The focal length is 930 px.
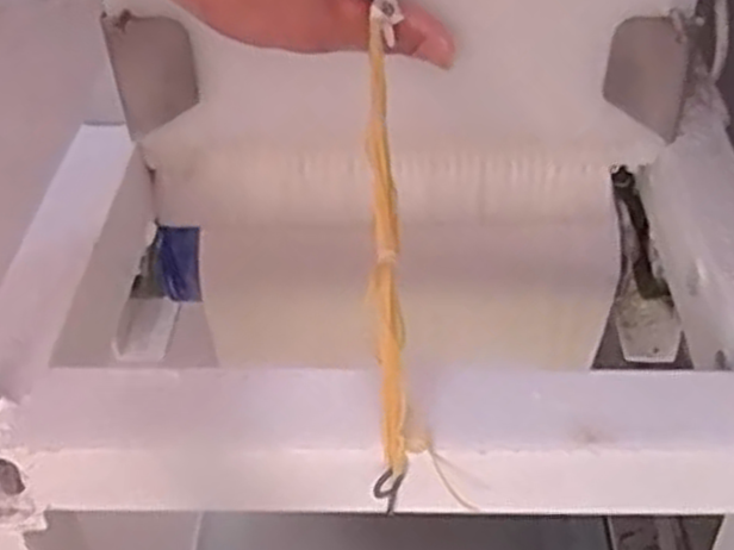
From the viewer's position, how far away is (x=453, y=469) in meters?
0.332

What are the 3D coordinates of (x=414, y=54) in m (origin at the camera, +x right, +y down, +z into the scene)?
(0.022, -0.104, 0.429)

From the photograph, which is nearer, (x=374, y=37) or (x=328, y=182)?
(x=374, y=37)

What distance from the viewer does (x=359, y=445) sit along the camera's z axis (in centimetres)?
33.0

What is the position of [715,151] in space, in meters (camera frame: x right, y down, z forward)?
(0.180, -0.064, 0.468)

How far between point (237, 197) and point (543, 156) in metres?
0.166

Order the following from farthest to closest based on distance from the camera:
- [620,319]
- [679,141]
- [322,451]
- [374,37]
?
[620,319] → [679,141] → [374,37] → [322,451]

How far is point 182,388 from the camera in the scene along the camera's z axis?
34.9 cm

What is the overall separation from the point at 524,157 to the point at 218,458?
238 millimetres

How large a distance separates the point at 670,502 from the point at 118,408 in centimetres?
20.7

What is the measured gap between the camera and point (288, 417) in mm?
338

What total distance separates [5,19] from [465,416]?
212.0 centimetres

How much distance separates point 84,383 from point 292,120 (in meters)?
0.191

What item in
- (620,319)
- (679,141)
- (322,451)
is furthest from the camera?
(620,319)

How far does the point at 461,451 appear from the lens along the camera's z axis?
0.325 m

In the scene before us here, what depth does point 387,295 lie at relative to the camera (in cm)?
34.7

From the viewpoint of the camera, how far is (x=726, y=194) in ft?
1.439

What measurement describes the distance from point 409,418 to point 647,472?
0.088m

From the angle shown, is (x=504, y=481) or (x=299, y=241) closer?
(x=504, y=481)

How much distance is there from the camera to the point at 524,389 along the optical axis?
345 mm

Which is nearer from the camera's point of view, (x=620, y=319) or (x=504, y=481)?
(x=504, y=481)

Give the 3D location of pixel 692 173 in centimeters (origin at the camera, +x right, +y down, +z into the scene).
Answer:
(16.1, -5.0, 44.8)

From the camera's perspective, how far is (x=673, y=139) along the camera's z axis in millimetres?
457
